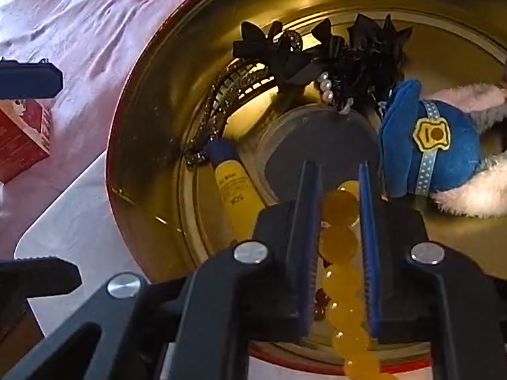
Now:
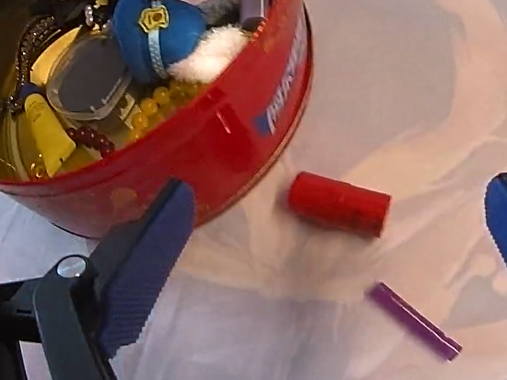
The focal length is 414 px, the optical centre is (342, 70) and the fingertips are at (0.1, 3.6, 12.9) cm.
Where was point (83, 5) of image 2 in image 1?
[315, 70]
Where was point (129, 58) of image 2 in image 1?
[391, 174]
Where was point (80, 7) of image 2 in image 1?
[311, 70]
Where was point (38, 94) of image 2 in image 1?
[237, 162]
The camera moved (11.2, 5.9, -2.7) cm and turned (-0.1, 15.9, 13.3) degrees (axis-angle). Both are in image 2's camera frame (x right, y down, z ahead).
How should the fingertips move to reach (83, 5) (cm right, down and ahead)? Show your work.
Same point in image 1: (315, 70)
Lens distortion: too large to triangulate
Estimated depth ~ 26.6 cm
Right of the camera ~ -19.6 cm
Down from the camera ~ -4.9 cm
Offset = (right, down, depth) - fingertips = (-19.6, -4.9, 26.6) - (0.1, 3.6, 12.9) = (-19.7, -8.5, 13.7) cm
Would the fingertips close on that exact spot? no
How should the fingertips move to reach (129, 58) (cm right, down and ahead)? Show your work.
Same point in image 1: (391, 174)
Lens distortion: too large to triangulate
Estimated depth ~ 23.7 cm
Right of the camera ~ -13.5 cm
Down from the camera ~ -0.8 cm
Offset = (right, down, depth) - fingertips = (-13.5, -0.8, 23.7) - (0.1, 3.6, 12.9) = (-13.6, -4.4, 10.8) cm
Would the fingertips close on that exact spot? no
